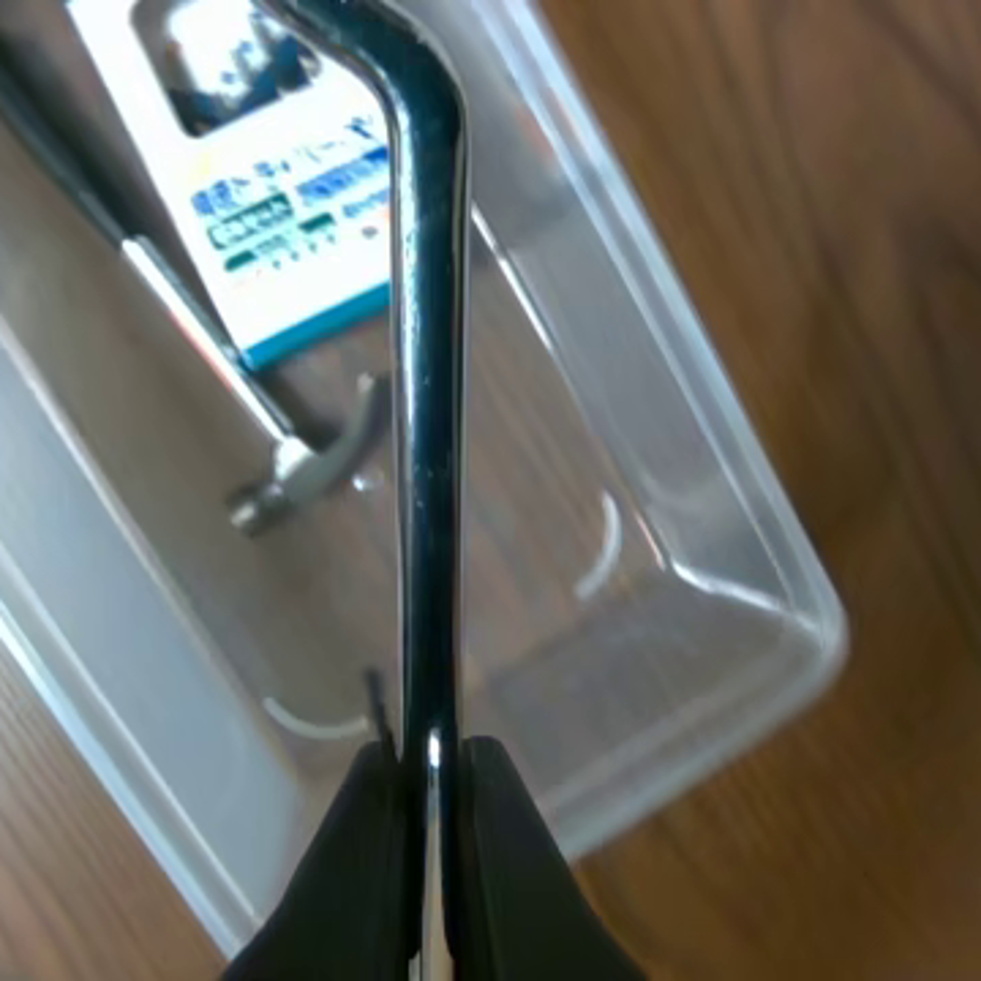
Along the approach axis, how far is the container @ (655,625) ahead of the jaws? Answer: 0.210 m
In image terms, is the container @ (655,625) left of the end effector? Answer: no
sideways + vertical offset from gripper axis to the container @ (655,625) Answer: 0.087 m to the right and 0.115 m down
